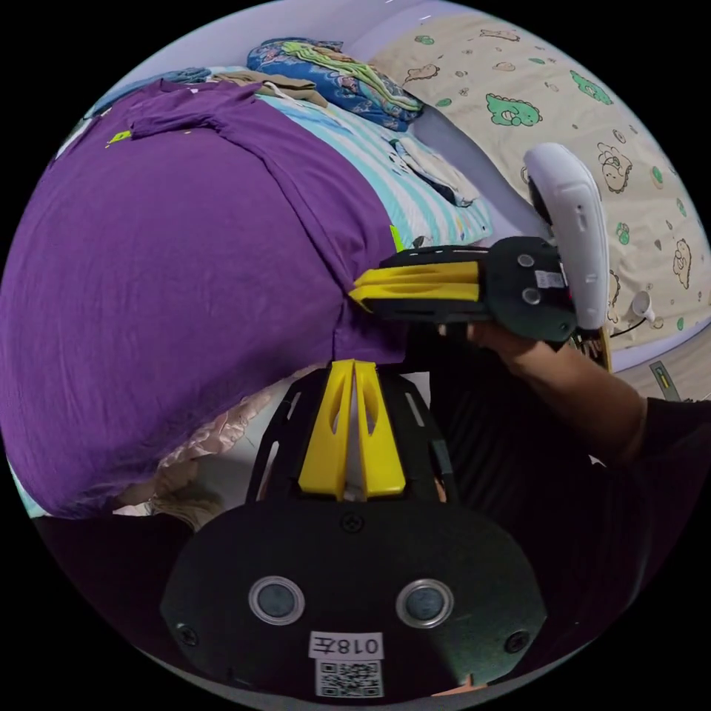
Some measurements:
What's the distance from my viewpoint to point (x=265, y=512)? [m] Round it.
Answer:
0.05 m
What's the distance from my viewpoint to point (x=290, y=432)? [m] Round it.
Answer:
0.08 m
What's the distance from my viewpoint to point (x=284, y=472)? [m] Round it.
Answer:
0.06 m
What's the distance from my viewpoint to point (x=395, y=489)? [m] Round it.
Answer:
0.06 m
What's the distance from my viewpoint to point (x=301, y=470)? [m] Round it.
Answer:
0.07 m
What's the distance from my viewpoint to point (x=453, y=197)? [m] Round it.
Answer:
0.54 m
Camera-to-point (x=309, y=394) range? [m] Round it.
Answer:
0.10 m
